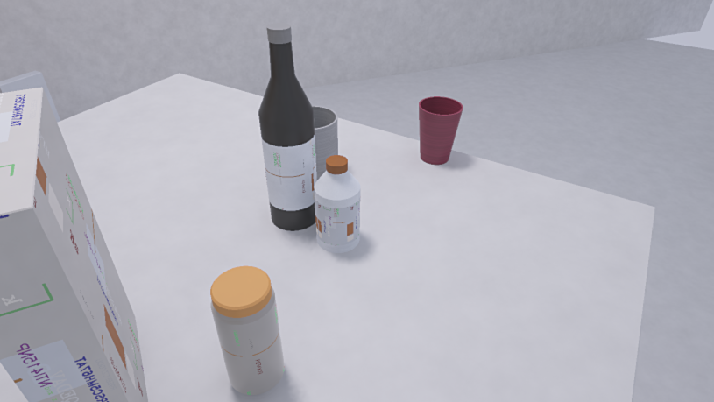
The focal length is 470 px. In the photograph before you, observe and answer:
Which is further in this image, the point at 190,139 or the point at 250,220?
the point at 190,139

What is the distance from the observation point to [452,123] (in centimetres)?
83.8

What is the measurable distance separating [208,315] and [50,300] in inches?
11.70

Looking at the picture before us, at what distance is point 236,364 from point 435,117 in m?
0.537

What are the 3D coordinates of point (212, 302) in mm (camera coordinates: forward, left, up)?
(445, 136, -95)

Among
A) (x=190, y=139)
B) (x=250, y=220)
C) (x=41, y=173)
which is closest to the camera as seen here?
(x=41, y=173)

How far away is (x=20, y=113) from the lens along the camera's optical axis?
14.71 inches

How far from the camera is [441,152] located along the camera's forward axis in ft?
2.879

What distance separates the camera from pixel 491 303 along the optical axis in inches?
24.40

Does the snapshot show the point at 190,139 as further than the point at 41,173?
Yes

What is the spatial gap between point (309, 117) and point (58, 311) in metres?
0.398

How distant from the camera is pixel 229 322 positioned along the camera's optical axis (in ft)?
1.440

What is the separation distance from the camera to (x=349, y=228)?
67.4 cm

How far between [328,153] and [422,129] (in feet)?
0.604

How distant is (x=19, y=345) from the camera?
322 mm

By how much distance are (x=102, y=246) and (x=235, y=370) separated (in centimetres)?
18.8

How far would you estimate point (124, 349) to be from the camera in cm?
45.2

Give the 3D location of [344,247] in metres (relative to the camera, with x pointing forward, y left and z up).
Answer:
(0.691, 0.018, -0.068)

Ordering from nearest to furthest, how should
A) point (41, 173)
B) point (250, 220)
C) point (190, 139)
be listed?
point (41, 173), point (250, 220), point (190, 139)

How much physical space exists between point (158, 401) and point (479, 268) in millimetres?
437

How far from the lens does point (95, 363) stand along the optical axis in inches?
14.16

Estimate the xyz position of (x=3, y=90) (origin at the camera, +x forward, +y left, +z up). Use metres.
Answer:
(2.152, 1.604, 0.501)
